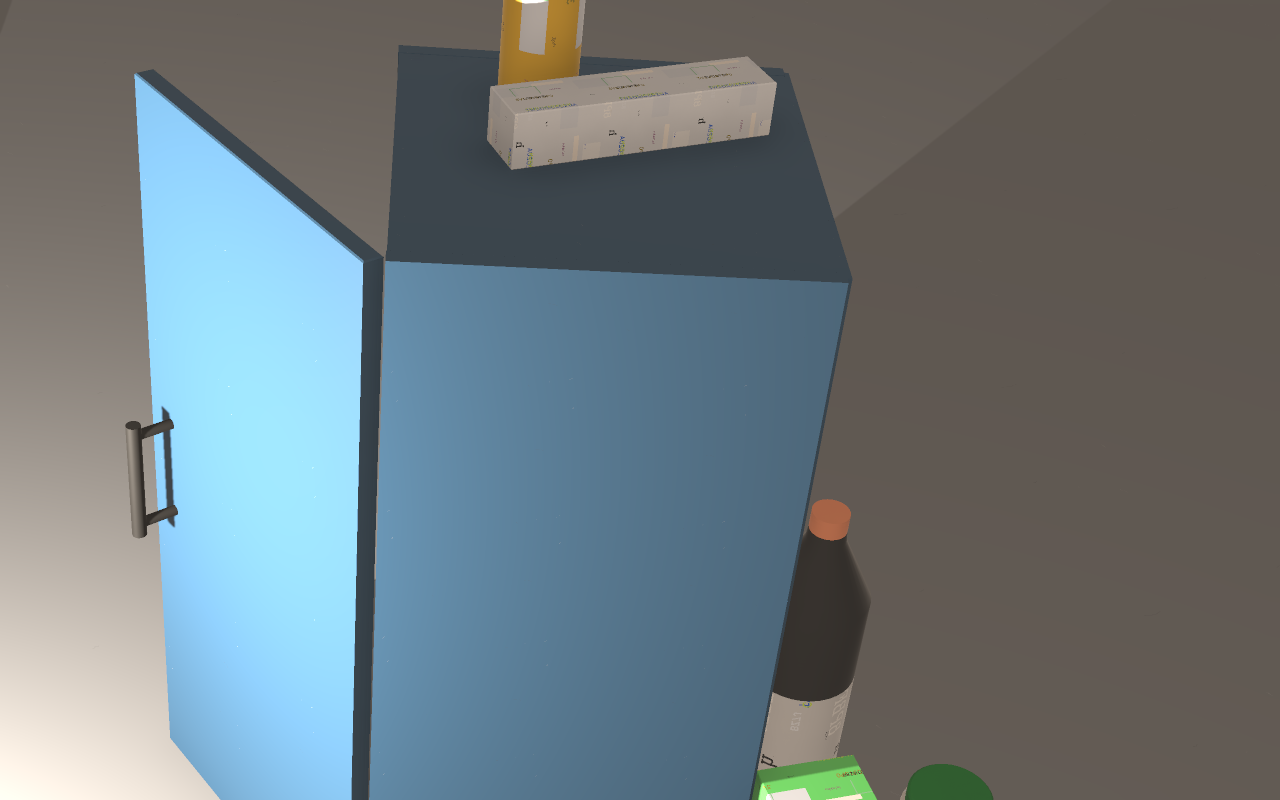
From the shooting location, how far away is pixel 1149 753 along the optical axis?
1729 millimetres

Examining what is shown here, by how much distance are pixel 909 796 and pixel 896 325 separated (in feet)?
2.847

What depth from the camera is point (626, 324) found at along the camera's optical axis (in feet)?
3.757

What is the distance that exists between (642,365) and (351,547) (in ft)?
0.754

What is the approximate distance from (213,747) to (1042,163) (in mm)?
1555

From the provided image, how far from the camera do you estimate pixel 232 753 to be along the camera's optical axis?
59.66 inches

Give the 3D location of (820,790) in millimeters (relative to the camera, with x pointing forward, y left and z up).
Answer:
(1386, -130, -281)

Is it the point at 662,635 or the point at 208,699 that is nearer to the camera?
the point at 662,635

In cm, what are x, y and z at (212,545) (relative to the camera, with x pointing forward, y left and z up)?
(141.5, 31.4, -10.7)

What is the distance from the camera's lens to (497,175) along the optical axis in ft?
3.951

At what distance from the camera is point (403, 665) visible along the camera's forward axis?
129.1 centimetres

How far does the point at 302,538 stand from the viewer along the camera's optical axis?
4.224 feet

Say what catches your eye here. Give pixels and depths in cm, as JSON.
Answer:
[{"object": "box", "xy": [629, 111], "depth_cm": 122.5}]

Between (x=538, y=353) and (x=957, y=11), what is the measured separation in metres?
2.082

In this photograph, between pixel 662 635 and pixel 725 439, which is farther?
pixel 662 635

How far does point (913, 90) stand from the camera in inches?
110.65

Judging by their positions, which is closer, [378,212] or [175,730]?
[175,730]

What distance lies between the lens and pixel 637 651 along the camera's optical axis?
4.262ft
